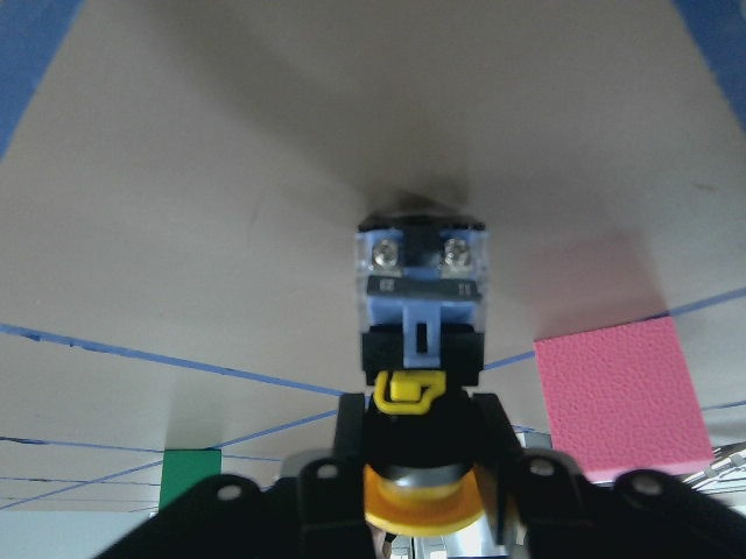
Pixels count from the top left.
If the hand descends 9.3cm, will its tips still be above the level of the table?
No.

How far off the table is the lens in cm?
8.2cm.

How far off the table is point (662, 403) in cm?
3.7cm.

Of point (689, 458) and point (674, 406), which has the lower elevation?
Point (674, 406).

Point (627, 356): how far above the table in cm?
1.5cm.

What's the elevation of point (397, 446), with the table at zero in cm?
6.1cm.

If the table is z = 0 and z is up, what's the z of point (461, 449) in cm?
6.3cm.

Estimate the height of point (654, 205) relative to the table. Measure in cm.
0.0cm.

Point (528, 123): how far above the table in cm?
0.0cm.

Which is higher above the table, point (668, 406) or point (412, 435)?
Point (412, 435).

